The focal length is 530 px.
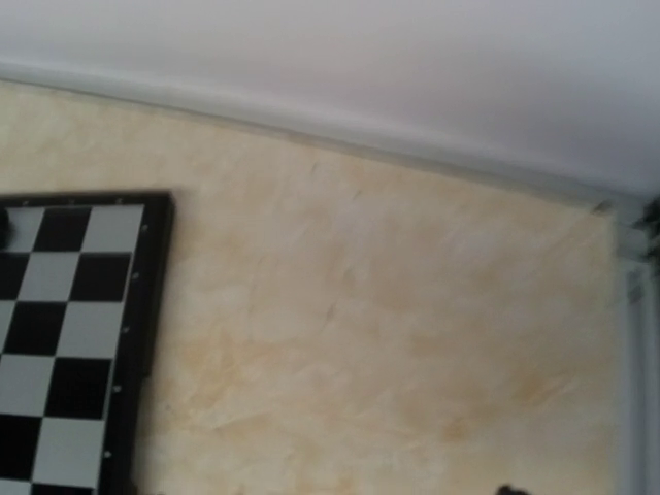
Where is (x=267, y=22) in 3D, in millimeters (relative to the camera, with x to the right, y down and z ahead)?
(-39, -152, 337)

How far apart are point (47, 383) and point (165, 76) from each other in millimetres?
262

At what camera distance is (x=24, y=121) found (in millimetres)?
366

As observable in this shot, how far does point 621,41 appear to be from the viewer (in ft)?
0.900

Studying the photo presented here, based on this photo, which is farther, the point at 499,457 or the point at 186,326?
the point at 186,326

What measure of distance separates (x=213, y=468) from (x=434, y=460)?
10.6 centimetres

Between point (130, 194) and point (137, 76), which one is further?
point (137, 76)

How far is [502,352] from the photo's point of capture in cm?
27.3

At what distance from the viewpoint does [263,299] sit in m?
0.288

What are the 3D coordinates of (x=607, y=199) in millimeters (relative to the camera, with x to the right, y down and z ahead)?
(205, -35, 353)

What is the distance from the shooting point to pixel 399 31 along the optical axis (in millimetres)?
317

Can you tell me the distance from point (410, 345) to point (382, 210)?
0.090 metres

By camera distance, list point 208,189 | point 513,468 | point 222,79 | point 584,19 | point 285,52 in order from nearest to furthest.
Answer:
point 513,468, point 584,19, point 208,189, point 285,52, point 222,79

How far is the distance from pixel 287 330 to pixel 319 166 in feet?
0.388

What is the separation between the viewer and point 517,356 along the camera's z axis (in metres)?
0.272

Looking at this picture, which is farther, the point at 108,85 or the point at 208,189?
the point at 108,85

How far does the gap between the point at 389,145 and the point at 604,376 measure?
8.07 inches

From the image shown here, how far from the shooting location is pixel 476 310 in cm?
28.7

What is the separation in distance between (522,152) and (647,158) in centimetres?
9.1

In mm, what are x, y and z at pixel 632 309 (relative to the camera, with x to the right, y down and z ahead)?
(192, 39, 300)

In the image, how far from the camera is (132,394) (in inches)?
9.45

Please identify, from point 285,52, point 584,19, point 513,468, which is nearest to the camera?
point 513,468

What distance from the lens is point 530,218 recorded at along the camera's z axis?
325 millimetres
